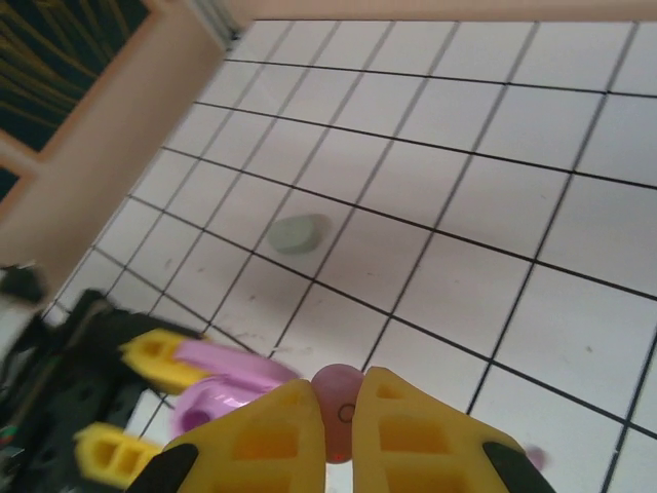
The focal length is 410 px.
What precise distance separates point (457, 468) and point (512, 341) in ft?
1.066

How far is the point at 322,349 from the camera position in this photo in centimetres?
41.4

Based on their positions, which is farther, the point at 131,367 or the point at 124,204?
the point at 124,204

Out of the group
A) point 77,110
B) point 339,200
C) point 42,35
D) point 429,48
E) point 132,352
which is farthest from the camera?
point 77,110

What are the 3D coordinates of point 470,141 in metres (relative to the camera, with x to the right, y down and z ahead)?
(0.159, -0.122, 0.450)

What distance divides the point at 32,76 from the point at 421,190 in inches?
23.13

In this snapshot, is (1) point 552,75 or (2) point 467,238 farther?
(1) point 552,75

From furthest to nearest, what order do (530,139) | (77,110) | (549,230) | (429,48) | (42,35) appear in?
(77,110), (42,35), (429,48), (530,139), (549,230)

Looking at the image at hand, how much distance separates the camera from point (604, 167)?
1.240ft

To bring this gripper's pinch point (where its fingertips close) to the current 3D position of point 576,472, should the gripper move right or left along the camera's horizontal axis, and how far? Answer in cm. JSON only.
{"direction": "right", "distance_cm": 17.8}

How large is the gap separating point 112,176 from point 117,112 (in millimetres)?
110

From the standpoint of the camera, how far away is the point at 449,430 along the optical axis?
66mm

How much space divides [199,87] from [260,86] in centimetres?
14.9

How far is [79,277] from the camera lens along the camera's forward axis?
631mm

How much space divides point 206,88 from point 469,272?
573mm

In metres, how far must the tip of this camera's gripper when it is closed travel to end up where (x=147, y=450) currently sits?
0.130

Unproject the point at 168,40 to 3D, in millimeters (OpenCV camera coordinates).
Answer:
(-289, -381, 730)

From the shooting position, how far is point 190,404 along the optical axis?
180mm

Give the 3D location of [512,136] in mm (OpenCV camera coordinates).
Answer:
(198, -123, 432)

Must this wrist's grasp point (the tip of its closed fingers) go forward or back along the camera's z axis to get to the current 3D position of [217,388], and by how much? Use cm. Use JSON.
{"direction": "forward", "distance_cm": 8.7}

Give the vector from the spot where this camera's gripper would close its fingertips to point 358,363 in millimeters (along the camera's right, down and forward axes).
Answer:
(28, 74, 300)

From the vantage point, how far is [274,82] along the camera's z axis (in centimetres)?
64.5

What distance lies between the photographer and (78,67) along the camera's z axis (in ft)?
2.076

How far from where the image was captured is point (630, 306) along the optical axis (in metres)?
0.322

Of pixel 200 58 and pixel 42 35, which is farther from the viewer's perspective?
pixel 200 58

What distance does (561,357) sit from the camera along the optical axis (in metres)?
0.326

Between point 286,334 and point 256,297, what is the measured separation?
0.065 m
